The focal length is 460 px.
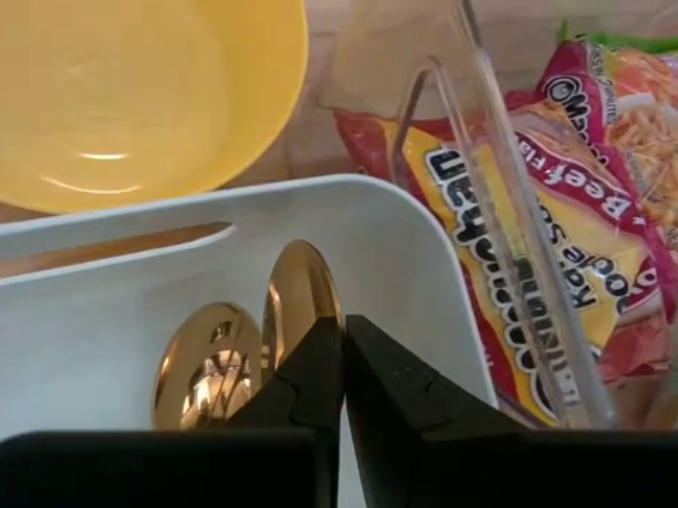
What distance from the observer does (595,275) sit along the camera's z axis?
13.8 cm

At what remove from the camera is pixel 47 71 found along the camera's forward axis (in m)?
0.140

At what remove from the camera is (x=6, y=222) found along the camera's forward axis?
0.132 m

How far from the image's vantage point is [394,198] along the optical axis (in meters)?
0.099

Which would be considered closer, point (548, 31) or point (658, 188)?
point (658, 188)

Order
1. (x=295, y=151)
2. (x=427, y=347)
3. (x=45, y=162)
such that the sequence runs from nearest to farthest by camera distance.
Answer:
(x=427, y=347) < (x=45, y=162) < (x=295, y=151)

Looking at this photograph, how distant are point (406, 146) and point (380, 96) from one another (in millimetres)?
71

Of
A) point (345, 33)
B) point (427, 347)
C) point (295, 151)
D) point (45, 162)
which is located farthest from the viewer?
point (345, 33)

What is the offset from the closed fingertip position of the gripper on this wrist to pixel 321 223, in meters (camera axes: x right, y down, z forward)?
(-0.006, -0.028, 0.005)

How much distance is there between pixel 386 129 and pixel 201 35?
7.7 centimetres

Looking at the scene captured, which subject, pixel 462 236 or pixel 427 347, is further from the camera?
pixel 462 236

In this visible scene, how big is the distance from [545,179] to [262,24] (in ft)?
0.348

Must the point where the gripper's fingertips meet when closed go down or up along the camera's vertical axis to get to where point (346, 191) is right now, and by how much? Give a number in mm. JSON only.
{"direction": "up", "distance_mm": 34}

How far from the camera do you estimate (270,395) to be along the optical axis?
6.6 centimetres

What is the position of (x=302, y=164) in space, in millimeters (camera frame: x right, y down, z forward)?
(-15, -36, 182)

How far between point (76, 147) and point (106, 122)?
13 millimetres

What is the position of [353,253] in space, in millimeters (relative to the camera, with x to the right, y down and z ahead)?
(4, 0, 118)

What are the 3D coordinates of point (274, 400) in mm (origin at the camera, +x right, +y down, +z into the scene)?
(-9, 21, 65)

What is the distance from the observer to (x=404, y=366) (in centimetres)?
7.9

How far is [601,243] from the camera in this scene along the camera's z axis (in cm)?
14.6

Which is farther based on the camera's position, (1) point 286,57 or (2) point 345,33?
(2) point 345,33

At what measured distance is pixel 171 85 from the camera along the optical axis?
0.157 metres

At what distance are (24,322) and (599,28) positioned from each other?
33.4cm

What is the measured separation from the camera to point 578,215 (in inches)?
6.00

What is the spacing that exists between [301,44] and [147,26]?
6.3 centimetres

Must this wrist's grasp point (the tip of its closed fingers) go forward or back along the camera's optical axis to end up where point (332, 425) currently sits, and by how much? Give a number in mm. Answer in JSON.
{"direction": "back", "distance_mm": 50}

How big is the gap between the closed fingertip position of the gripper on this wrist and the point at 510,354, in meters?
0.060
